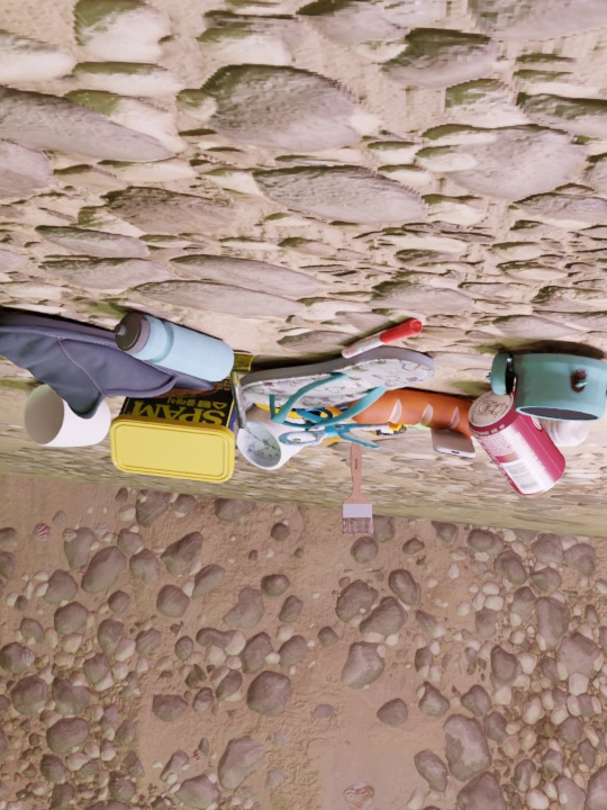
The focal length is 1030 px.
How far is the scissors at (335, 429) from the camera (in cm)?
111.7
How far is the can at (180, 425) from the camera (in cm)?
116.0
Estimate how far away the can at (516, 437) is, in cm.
108.1
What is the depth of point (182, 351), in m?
0.929
